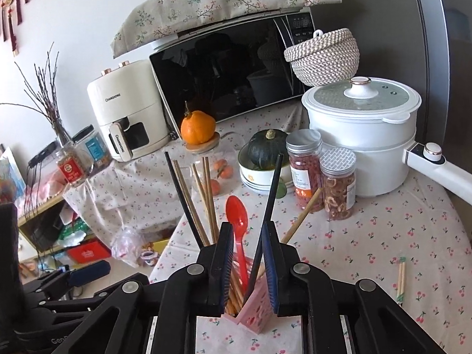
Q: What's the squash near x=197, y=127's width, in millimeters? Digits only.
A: 75
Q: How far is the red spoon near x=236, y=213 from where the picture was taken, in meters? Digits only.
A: 0.238
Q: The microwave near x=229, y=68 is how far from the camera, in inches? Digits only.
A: 19.7
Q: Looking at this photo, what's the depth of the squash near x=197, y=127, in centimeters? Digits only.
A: 43.2
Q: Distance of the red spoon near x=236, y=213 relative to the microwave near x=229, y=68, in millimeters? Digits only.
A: 410
